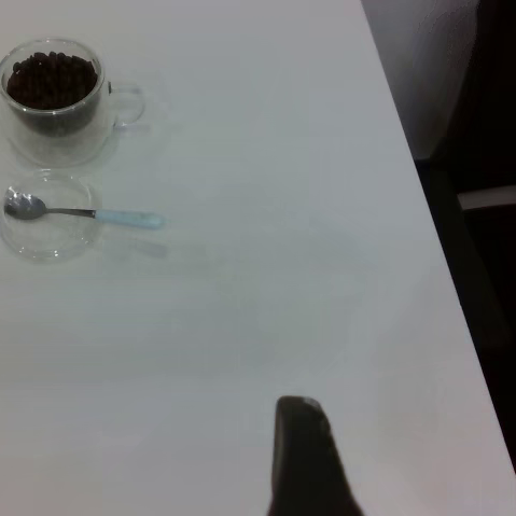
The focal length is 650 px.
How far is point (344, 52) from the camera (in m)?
0.662
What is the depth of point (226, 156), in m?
0.594
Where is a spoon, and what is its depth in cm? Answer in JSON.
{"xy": [22, 206], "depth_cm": 56.1}
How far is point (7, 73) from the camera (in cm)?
53.7
